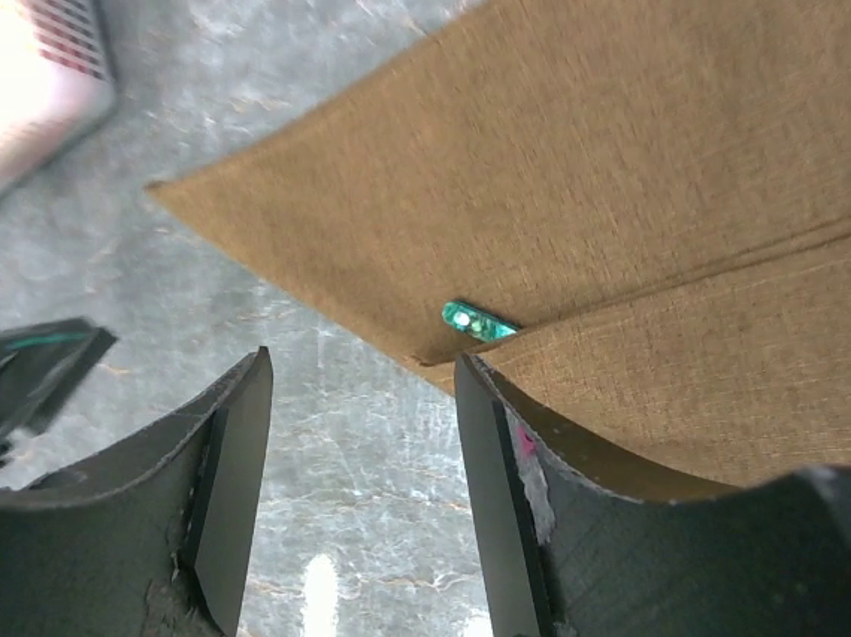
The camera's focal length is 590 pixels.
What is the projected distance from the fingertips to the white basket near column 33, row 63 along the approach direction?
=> 242 mm
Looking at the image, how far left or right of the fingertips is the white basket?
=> 195 mm to the left
